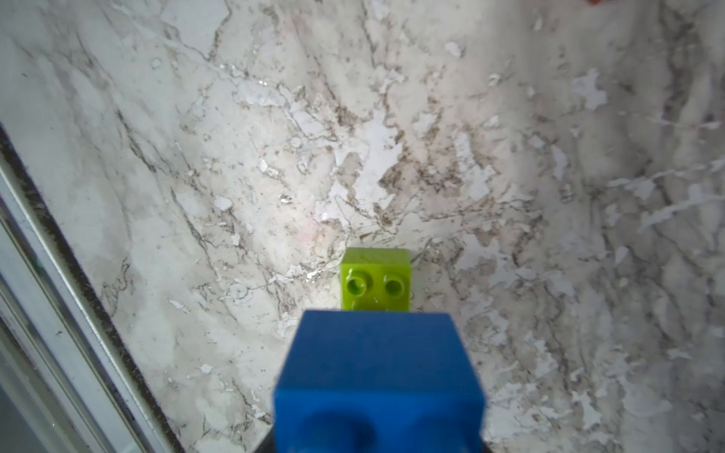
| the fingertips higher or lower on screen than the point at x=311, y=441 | Higher. |
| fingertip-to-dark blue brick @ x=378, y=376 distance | 4 centimetres. |
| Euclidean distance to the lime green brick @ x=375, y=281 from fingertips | 3 centimetres. |
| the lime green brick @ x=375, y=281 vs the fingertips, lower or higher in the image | Higher. |
